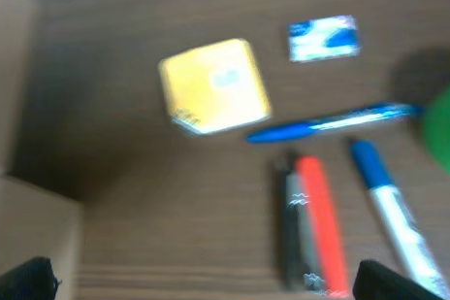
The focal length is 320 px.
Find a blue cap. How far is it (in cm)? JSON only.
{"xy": [369, 162], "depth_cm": 24.6}
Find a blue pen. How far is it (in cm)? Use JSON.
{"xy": [386, 111], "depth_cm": 25.9}
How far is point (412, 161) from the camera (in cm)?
25.2
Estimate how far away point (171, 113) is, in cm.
30.0
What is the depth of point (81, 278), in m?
0.27
